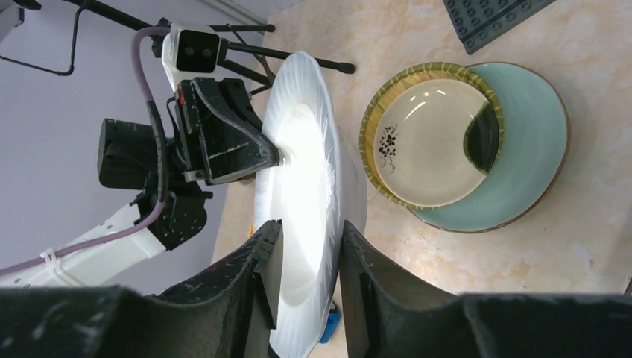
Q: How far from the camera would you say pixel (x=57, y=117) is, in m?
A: 0.639 m.
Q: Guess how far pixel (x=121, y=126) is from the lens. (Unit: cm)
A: 33.1 cm.
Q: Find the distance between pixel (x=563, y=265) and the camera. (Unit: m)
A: 0.301 m.
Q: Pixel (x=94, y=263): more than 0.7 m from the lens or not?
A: No.
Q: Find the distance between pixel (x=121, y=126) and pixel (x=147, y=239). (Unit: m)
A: 0.130 m.
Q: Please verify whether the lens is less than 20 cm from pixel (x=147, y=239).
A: No.
